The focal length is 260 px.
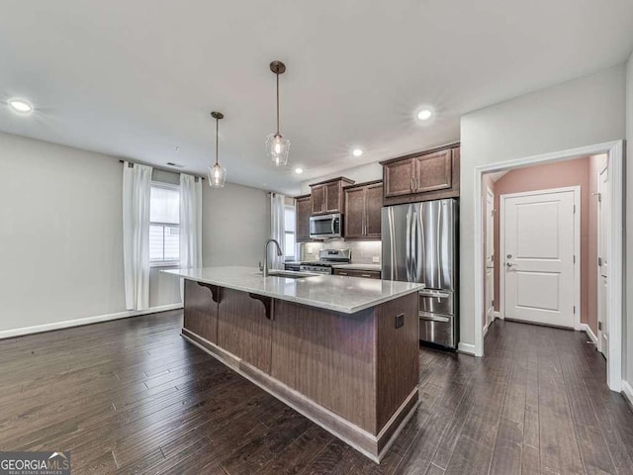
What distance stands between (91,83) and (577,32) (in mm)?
4010

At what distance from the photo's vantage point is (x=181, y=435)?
5.50ft

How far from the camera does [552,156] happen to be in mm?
2457

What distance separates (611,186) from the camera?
221 centimetres

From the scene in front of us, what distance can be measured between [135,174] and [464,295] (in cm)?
539

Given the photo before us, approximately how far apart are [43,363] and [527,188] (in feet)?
22.6

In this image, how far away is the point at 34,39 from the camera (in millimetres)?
1874

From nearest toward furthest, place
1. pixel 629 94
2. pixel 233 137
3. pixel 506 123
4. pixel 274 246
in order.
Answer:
1. pixel 629 94
2. pixel 506 123
3. pixel 233 137
4. pixel 274 246

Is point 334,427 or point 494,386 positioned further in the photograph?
point 494,386

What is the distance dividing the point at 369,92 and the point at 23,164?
15.6 feet

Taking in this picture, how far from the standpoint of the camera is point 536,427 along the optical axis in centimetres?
175

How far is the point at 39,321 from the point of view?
11.9 ft

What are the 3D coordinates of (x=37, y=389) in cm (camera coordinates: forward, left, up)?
(222, 242, -131)

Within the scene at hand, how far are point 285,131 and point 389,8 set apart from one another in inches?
78.6

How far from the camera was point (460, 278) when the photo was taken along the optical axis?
3002 millimetres

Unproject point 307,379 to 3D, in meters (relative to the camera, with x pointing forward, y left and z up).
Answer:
(1.92, 0.07, -1.06)

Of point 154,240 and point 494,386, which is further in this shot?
point 154,240

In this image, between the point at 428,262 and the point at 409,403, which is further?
the point at 428,262

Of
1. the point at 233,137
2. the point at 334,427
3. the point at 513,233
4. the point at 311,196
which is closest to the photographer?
the point at 334,427

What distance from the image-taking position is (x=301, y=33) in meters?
1.83

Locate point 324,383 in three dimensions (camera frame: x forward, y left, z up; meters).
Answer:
(1.80, -0.06, -1.03)

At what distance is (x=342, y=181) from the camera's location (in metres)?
4.84

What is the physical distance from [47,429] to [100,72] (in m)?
2.79
